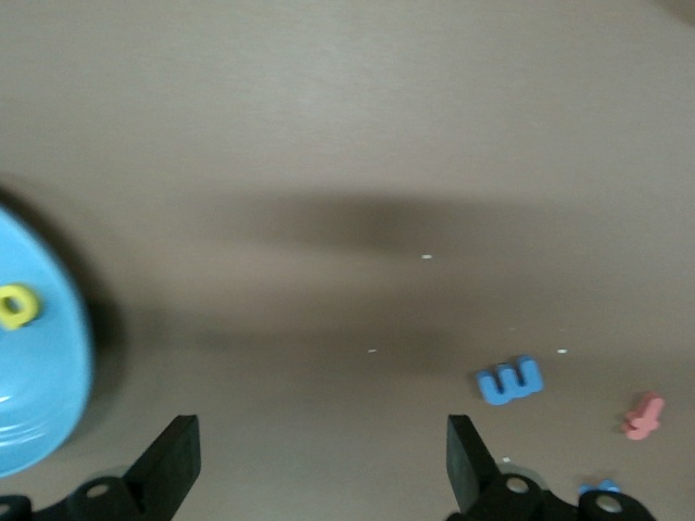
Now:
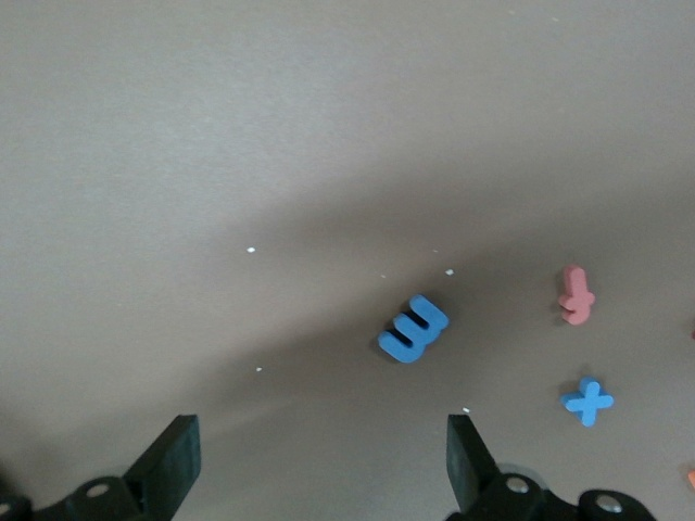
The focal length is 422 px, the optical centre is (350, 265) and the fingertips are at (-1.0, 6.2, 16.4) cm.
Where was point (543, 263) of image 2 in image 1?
[633, 381]
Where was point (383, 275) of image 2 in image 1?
[512, 328]
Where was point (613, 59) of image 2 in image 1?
out of view
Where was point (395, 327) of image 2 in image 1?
[498, 372]
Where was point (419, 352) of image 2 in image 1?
[505, 400]
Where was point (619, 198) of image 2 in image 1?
out of view
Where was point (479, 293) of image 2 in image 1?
[574, 379]
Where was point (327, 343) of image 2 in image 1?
[438, 357]
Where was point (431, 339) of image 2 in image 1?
[520, 395]
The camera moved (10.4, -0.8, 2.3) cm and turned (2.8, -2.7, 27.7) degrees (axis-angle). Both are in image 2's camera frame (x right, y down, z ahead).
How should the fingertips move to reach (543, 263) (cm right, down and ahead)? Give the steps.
Same point in image 1: (633, 381)
Lens distortion: small
Without the rotation = (633, 381) rotated by (-2.8, 2.7, -27.7) degrees = (692, 250)
Disparity in x = 692 - 543 = 149 px
Pixels from centre = 692 - 350 = 342 px
Depth = (focal length × move right - pixels from centre × move ahead) / disparity = (422 × 10.4 - 342 × 2.3) / 149 = (4388.8 - 786.6) / 149 = 3602.2 / 149 = 24.2 cm
Right of the camera = (x - centre x) × depth / focal length = (543 - 350) × 24.2 / 422 = 11.1 cm
Down from the camera = (y - centre y) × depth / focal length = (263 - 265) × 24.2 / 422 = -0.1 cm
Offset = (right, down, depth) - fingertips = (11.1, -0.1, 24.2) - (-1.0, 6.2, 16.4) = (12.1, -6.3, 7.8) cm
Is that point where the fingertips would close? no
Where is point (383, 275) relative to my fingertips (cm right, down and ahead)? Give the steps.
Same point in image 1: (512, 328)
Lens distortion: small
Without the rotation = (512, 328) rotated by (-2.8, 2.7, -27.7) degrees = (551, 260)
Disparity in x = 551 - 383 = 168 px
Pixels from centre = 551 - 350 = 201 px
Depth = (focal length × move right - pixels from centre × move ahead) / disparity = (422 × 10.4 - 201 × 2.3) / 168 = (4388.8 - 462.3) / 168 = 3926.5 / 168 = 23.4 cm
Right of the camera = (x - centre x) × depth / focal length = (383 - 350) × 23.4 / 422 = 1.8 cm
Down from the camera = (y - centre y) × depth / focal length = (275 - 265) × 23.4 / 422 = 0.6 cm
Offset = (right, down, depth) - fingertips = (1.8, 0.6, 23.4) - (-1.0, 6.2, 16.4) = (2.8, -5.6, 7.0) cm
Is that point where the fingertips would close? no
